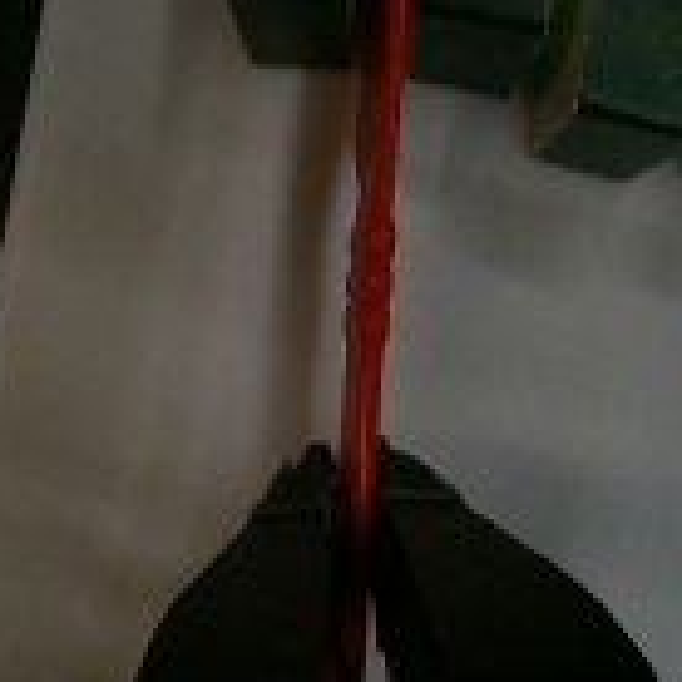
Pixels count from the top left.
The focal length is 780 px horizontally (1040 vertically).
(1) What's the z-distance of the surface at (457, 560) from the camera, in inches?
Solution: 3.7 inches
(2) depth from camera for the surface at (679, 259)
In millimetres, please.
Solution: 161 millimetres
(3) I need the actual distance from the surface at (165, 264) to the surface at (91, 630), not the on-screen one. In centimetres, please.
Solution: 6.1 centimetres
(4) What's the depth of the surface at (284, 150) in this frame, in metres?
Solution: 0.159 metres
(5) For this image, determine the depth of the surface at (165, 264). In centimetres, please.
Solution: 16.1 centimetres
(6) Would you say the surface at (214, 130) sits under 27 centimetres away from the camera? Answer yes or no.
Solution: yes
